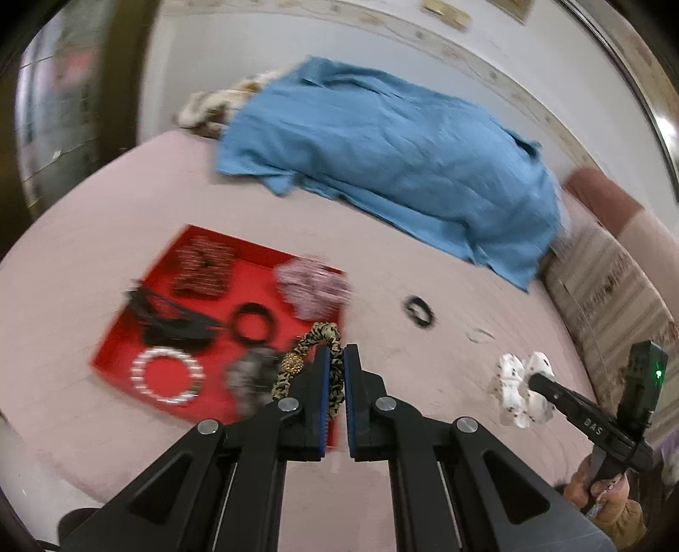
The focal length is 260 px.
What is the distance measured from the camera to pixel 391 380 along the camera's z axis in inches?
11.92

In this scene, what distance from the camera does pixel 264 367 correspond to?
8.35 inches

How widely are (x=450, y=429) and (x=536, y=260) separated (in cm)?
82.1

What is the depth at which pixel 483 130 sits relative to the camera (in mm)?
567

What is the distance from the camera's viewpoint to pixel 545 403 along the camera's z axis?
0.573 ft

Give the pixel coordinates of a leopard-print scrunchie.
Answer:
[316, 339]

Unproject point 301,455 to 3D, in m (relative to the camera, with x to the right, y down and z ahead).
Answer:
(-0.011, 0.051, 0.065)

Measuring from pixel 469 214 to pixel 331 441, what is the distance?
61.1cm

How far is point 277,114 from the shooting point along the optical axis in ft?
1.735

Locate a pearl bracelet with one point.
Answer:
[166,375]

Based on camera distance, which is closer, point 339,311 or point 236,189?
point 339,311

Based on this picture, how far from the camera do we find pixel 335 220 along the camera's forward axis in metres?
0.518

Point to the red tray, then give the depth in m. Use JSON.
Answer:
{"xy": [251, 265], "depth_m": 0.347}

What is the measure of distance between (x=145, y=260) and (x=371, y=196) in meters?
0.497

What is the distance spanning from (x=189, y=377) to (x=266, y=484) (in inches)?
8.34

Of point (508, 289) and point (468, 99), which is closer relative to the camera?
point (508, 289)

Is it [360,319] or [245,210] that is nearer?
[360,319]

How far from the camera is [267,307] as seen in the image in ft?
1.019

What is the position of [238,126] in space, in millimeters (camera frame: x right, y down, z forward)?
(-239, -382, 514)

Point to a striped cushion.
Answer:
[611,289]

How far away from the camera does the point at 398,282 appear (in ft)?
1.463
